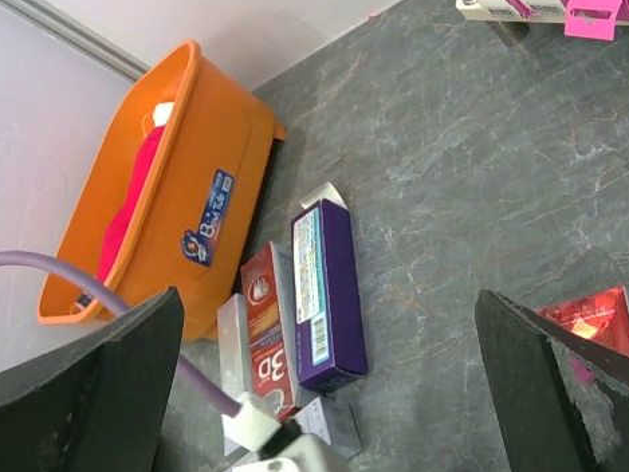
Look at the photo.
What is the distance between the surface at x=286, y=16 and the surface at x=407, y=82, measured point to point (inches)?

9.9 inches

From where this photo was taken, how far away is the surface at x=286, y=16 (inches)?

29.0 inches

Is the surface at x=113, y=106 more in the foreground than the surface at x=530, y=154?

no

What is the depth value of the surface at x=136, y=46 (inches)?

34.0 inches

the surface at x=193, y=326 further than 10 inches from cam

yes

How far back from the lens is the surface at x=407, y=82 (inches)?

22.9 inches

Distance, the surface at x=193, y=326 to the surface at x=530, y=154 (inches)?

16.5 inches

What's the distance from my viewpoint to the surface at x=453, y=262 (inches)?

17.1 inches

